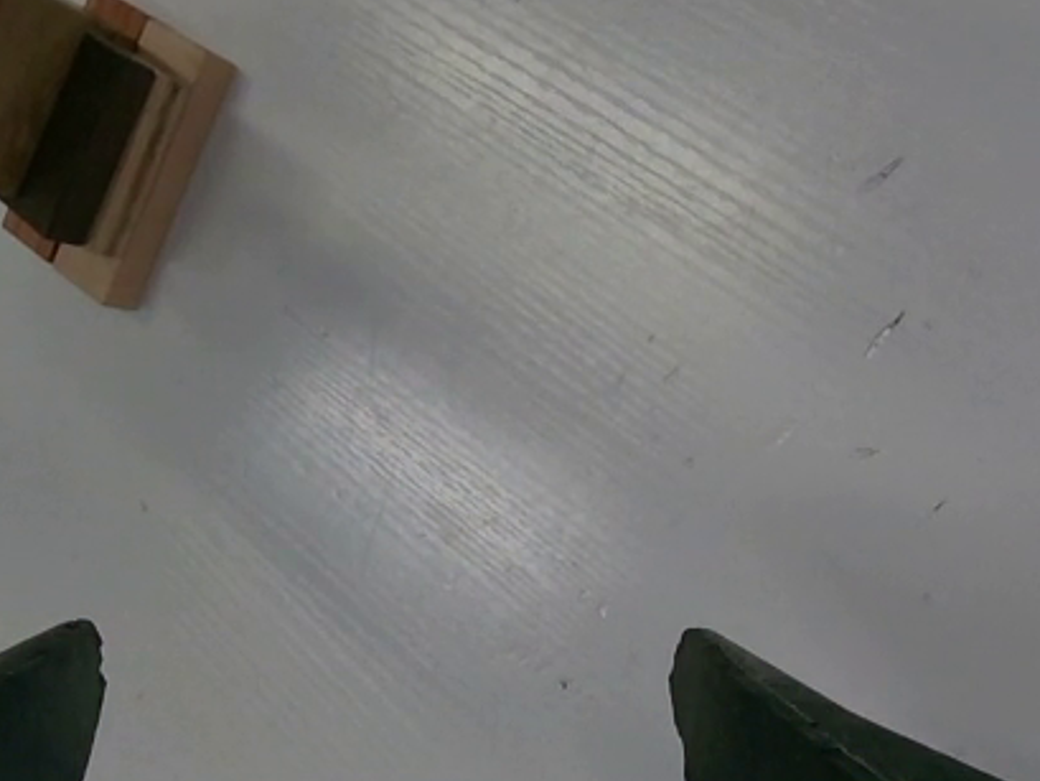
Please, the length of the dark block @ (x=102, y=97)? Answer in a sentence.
Lengthwise, the dark block @ (x=102, y=97) comes in at around 6.1 centimetres.
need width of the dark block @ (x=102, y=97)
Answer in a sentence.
From the image, the width of the dark block @ (x=102, y=97) is estimated at 2.3 centimetres.
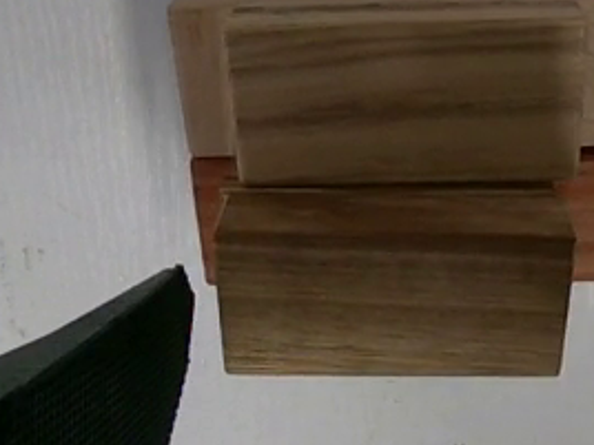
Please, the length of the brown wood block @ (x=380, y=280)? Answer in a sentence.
Lengthwise, the brown wood block @ (x=380, y=280) comes in at around 5.8 centimetres.
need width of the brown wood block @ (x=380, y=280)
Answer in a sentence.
From the image, the width of the brown wood block @ (x=380, y=280) is estimated at 3.3 centimetres.
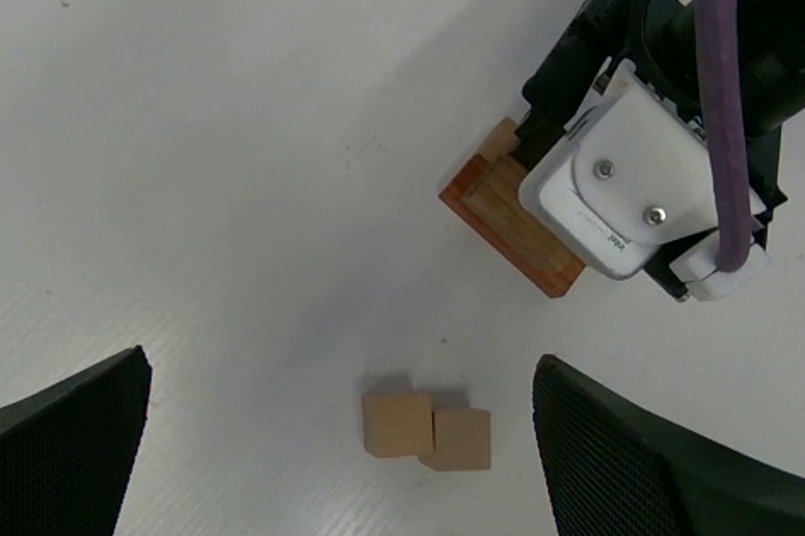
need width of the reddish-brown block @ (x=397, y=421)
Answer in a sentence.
From the image, the width of the reddish-brown block @ (x=397, y=421) is estimated at 3.5 centimetres.
